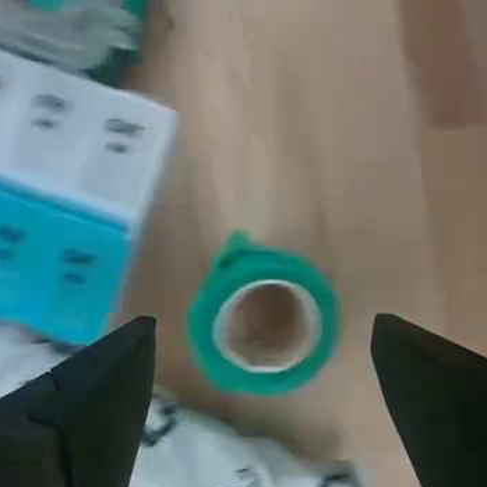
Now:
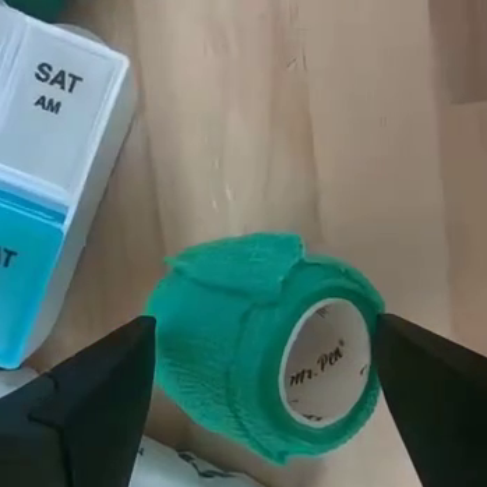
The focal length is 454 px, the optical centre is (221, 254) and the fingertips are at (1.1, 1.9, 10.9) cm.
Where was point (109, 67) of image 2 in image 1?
[162, 118]
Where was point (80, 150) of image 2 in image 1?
[140, 178]
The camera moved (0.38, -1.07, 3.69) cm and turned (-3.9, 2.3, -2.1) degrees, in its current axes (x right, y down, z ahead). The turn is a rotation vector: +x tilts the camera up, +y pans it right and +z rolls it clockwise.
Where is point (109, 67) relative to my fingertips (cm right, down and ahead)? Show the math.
Same point in image 1: (162, 118)
Lens distortion: small
With the camera's turn undone = (162, 118) rotated by (3.9, -2.3, 2.1) degrees = (148, 80)
Shift in x = 148 - 109 = 39 px
Pixels from centre = 148 - 221 = -73 px
Depth = (focal length · move right - pixels from centre · move ahead) / shift = (454 · 0.38 - (-73) · 3.69) / 39 = (172.52 - (-269.37)) / 39 = 441.89 / 39 = 11.3 cm
Right of the camera = (x - centre x) · depth / focal length = (109 - 221) · 11.3 / 454 = -2.8 cm
Down from the camera = (y - centre y) · depth / focal length = (67 - 254) · 11.3 / 454 = -4.7 cm
From the fingertips = (right, down, depth) - fingertips = (-2.8, -4.7, 11.3) - (1.1, 1.9, 10.9) = (-3.9, -6.6, 0.4) cm
Between the fingers? no
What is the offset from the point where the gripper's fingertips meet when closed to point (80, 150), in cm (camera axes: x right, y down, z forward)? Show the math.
Same point in image 1: (140, 178)
Lens distortion: small
With the camera's turn undone = (140, 178) rotated by (3.9, -2.3, 2.1) degrees = (123, 142)
Shift in x = 123 - 80 = 43 px
Pixels from centre = 123 - 221 = -98 px
Depth = (focal length · move right - pixels from centre · move ahead) / shift = (454 · 0.38 - (-98) · 3.69) / 43 = (172.52 - (-361.62)) / 43 = 534.14 / 43 = 12.4 cm
Right of the camera = (x - centre x) · depth / focal length = (80 - 221) · 12.4 / 454 = -3.9 cm
Down from the camera = (y - centre y) · depth / focal length = (150 - 254) · 12.4 / 454 = -2.8 cm
From the fingertips = (right, down, depth) - fingertips = (-3.9, -2.8, 12.4) - (1.1, 1.9, 10.9) = (-5.0, -4.7, 1.5) cm
Between the fingers? no
